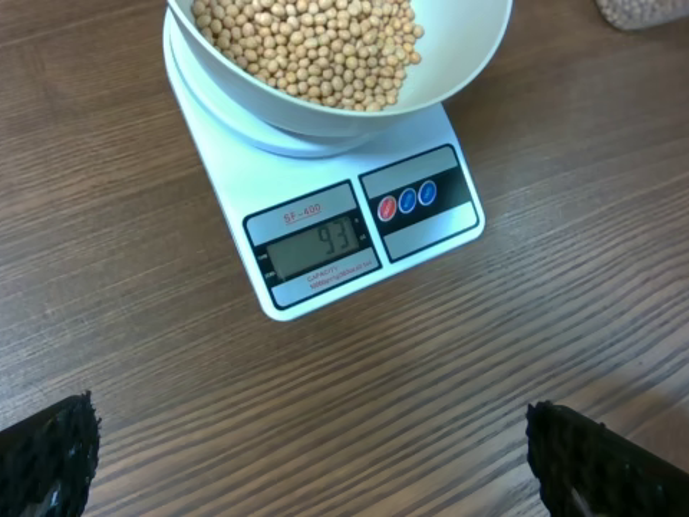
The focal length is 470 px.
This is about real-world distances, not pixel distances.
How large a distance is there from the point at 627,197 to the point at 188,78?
316 mm

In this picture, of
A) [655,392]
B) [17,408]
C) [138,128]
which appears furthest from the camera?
[655,392]

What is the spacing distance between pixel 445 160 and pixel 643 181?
176mm

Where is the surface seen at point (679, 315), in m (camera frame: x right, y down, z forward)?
(0.244, 0.041, 0.348)

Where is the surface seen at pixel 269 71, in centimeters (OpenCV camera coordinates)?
(-3.9, -9.6, 23.7)

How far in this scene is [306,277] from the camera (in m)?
0.260

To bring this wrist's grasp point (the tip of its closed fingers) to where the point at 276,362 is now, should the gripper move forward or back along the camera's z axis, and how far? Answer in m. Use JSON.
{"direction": "forward", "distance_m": 0.170}

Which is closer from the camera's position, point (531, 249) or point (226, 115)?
point (226, 115)

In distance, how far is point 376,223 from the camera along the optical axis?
10.85 inches

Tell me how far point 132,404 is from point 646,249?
1.184 ft

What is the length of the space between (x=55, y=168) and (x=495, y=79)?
292mm

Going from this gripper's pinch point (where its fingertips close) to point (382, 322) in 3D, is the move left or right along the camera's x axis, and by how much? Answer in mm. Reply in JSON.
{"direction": "right", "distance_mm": 28}

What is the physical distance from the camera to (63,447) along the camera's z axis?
0.082m

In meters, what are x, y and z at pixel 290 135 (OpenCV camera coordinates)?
(-0.029, -0.065, 0.247)

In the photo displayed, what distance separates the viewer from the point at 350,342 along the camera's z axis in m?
0.279

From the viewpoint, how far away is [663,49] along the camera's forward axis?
1.268 ft

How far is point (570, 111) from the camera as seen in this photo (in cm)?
35.1

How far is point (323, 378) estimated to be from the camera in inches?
10.66

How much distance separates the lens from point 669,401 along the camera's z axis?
0.334 meters

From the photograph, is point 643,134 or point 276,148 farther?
point 643,134

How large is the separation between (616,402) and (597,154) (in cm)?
17.7

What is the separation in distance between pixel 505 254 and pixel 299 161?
0.153m

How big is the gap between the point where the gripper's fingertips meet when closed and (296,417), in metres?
0.179

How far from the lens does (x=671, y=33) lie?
1.286 ft

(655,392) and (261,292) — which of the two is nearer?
(261,292)

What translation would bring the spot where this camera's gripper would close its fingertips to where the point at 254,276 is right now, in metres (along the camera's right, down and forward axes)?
(-0.044, -0.024, 0.157)

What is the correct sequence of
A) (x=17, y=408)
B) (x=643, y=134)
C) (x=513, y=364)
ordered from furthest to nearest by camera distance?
(x=643, y=134), (x=513, y=364), (x=17, y=408)
